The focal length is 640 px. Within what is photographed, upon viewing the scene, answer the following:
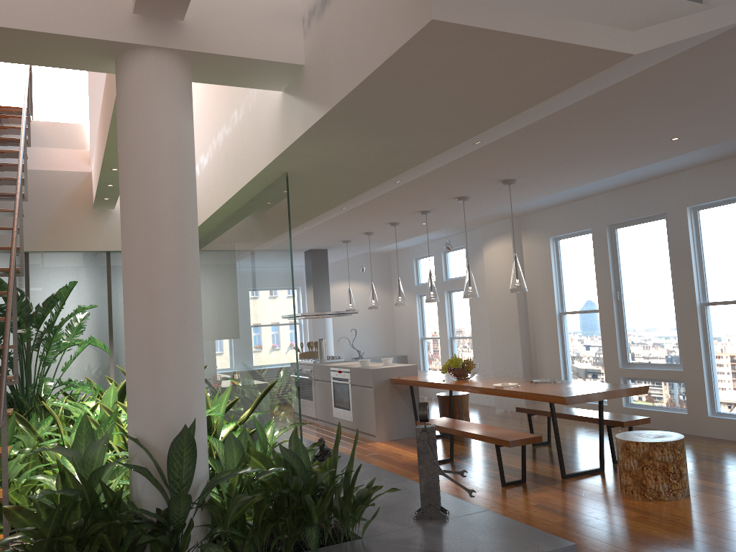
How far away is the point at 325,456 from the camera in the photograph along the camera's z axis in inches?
183

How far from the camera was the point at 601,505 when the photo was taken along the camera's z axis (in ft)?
14.3

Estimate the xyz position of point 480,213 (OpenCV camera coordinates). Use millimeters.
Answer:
(1290, -713, 7310)

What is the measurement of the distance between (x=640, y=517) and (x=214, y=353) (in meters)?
3.61

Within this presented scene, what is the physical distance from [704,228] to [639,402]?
2091mm

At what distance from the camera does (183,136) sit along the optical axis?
9.13ft

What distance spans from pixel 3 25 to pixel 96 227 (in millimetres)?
4324

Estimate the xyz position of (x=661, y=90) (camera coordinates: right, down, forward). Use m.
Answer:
(1.63, -1.03, 3.53)

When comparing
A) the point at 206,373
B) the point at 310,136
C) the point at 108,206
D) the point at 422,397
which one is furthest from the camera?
the point at 422,397

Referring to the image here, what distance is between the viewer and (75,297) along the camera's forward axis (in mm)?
6479

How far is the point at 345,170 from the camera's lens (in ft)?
12.6

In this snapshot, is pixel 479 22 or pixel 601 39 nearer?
pixel 479 22

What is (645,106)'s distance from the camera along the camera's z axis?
3.81m

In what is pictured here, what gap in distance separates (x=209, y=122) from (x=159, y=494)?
317cm

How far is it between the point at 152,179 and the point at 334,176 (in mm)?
1472

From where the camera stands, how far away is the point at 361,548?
2.77m

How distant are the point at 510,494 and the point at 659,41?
3457mm

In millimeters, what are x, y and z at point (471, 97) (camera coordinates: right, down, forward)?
(441, -759, 2707)

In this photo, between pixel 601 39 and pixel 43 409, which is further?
pixel 43 409

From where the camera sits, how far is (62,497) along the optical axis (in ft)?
8.70

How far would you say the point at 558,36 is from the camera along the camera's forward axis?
2.21 metres

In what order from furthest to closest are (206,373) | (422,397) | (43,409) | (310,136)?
1. (422,397)
2. (206,373)
3. (43,409)
4. (310,136)

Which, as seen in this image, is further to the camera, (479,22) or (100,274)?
(100,274)
